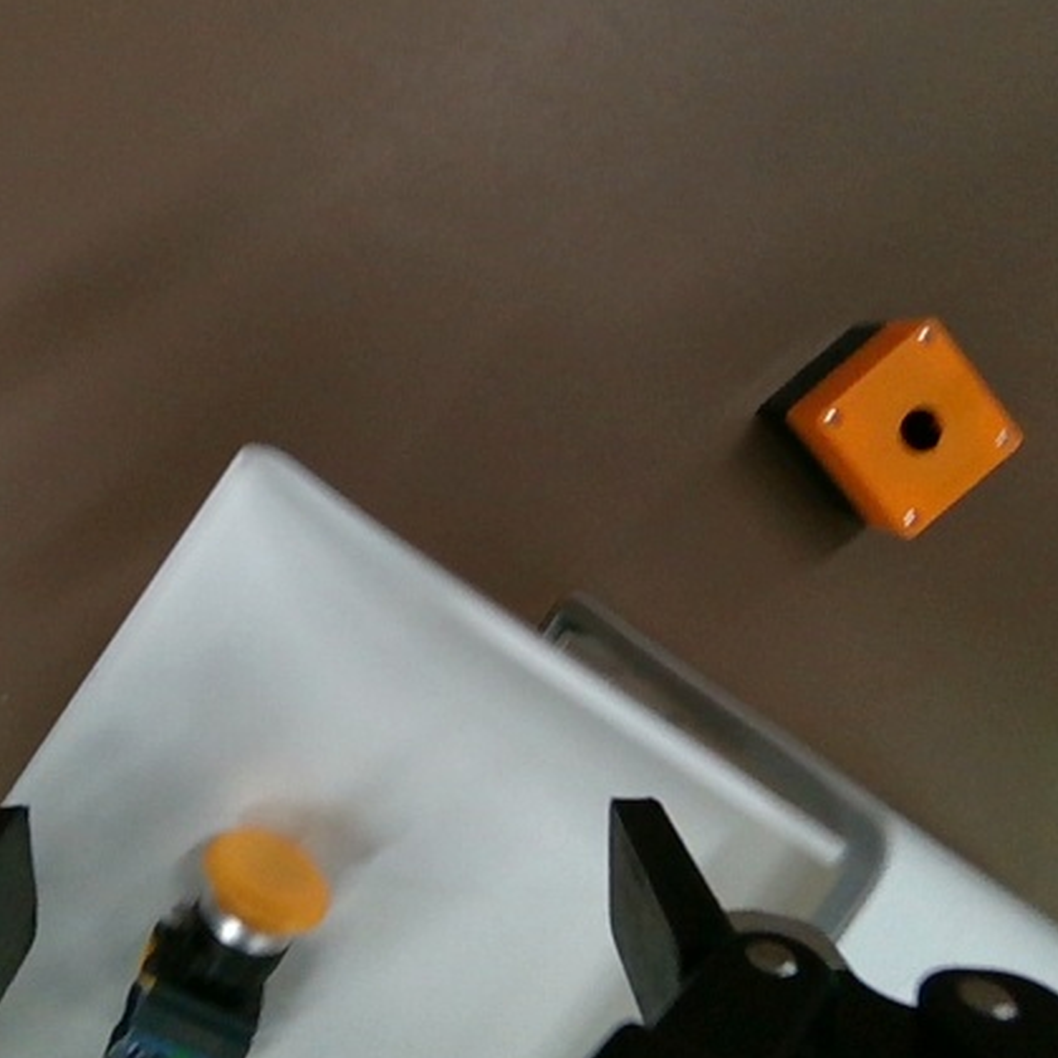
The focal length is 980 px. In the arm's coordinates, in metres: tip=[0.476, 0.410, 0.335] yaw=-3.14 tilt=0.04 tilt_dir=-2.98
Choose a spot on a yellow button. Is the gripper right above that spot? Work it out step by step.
Yellow button: at (251, 912)
Spot straight below the gripper: (330, 625)
Error right in the picture ~ -0.025 m
Error up in the picture ~ -0.088 m
Picture right, in the arm's axes = (cos(yaw), sin(yaw)) = (cos(-3.14), sin(-3.14)) = (-1.000, -0.002)
Picture up, in the arm's axes = (-sin(yaw), cos(yaw)) = (0.002, -1.000)
Move = error right * picture right + error up * picture up = -0.025 * (-1.000, -0.002) + (-0.088) * (0.002, -1.000) = (0.025, 0.088) m
New position = tip + move = (0.476, 0.410) + (0.025, 0.088) = (0.501, 0.498) m
Distance to move = sqrt(0.025**2 + 0.088**2) = 0.091 m
Lined up (within 0.02 m)? 0.091 >= 0.02, so no
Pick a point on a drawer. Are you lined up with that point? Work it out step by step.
Drawer: at (332, 662)
Spot straight below the gripper: (330, 625)
Error right in the picture ~ 0.000 m
Error up in the picture ~ -0.012 m
Picture right, in the arm's axes = (cos(yaw), sin(yaw)) = (cos(-3.14), sin(-3.14)) = (-1.000, -0.002)
Picture up, in the arm's axes = (-sin(yaw), cos(yaw)) = (0.002, -1.000)
Move = error right * picture right + error up * picture up = 0.000 * (-1.000, -0.002) + (-0.012) * (0.002, -1.000) = (0.000, 0.012) m
New position = tip + move = (0.476, 0.410) + (0.000, 0.012) = (0.476, 0.422) m
Distance to move = sqrt(0.000**2 + 0.012**2) = 0.012 m
Lined up (within 0.02 m)? 0.012 < 0.02, so yes
